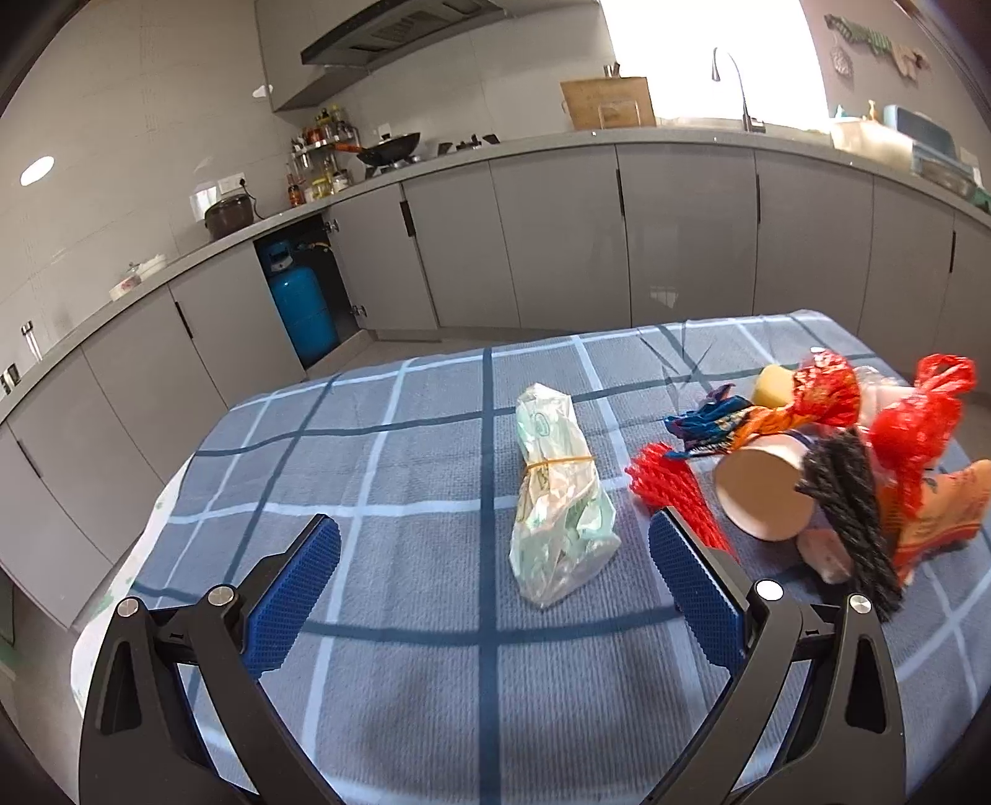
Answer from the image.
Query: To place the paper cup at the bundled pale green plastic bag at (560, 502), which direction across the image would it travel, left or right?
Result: left
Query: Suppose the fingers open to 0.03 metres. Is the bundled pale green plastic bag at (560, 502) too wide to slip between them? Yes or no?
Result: yes
